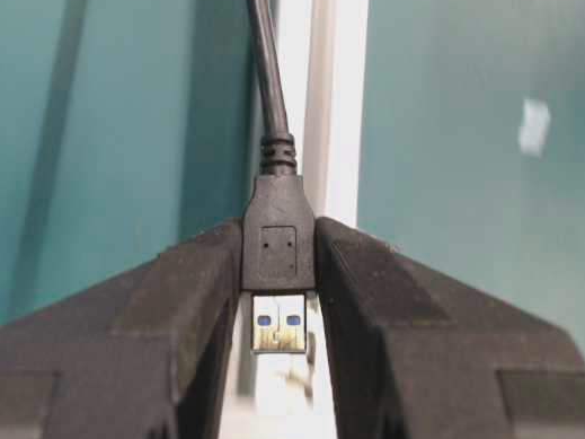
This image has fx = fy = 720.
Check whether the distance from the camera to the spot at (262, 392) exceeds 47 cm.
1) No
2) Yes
1)
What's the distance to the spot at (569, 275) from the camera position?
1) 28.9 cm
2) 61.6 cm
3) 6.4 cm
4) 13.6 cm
1)
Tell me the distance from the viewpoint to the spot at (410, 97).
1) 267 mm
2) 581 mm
1)
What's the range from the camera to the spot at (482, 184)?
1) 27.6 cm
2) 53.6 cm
1)
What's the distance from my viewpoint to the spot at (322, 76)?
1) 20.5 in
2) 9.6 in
2)
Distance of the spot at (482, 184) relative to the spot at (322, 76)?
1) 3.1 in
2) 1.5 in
1)
